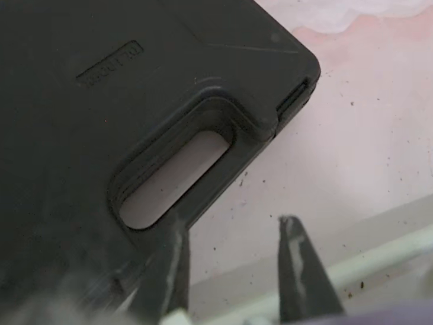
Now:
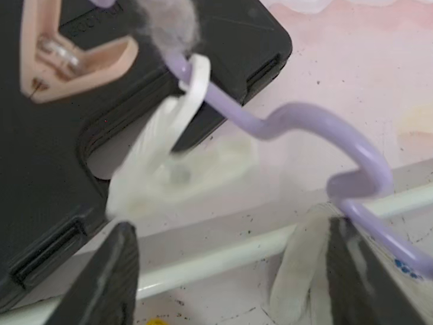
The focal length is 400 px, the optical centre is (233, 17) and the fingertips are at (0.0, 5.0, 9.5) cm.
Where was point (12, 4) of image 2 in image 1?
[32, 57]
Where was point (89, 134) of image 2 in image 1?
[119, 182]
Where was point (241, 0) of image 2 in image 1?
[262, 26]
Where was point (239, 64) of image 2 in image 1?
[266, 92]
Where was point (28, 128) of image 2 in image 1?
[56, 183]
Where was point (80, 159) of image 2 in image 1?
[112, 209]
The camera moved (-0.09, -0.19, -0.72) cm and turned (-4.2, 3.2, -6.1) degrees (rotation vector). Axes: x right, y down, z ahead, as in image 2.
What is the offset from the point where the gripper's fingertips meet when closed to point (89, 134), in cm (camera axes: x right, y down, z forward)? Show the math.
In image 1: (119, 182)
Lens distortion: small
Without the rotation = (119, 182) rotated by (4.2, -3.2, 6.1) degrees = (82, 137)
Disparity in x = 82 - 89 = -7 px, too small to triangulate
Estimated depth: about 22.9 cm
Right of the camera: about -8.2 cm
Down from the camera: about 6.3 cm
Offset = (right, down, depth) - fingertips = (-8.2, 6.3, 22.9) - (0.0, 5.0, 9.5) = (-8.2, 1.3, 13.4) cm
If I closed now, would that point be between the fingertips? no
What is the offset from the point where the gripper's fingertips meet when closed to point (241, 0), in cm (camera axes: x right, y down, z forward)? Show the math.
In image 1: (262, 26)
Lens distortion: small
Without the rotation = (262, 26) rotated by (4.2, -3.2, 6.1) degrees = (240, -1)
Disparity in x = 240 - 241 = -1 px, too small to triangulate
Estimated depth: about 29.5 cm
Right of the camera = (x - centre x) * depth / focal length = (241 - 233) * 29.5 / 400 = 0.6 cm
Down from the camera = (y - centre y) * depth / focal length = (0 - 17) * 29.5 / 400 = -1.3 cm
Offset = (right, down, depth) - fingertips = (0.6, -1.3, 29.5) - (0.0, 5.0, 9.5) = (0.6, -6.3, 20.0) cm
If I closed now, would that point be between the fingertips? no
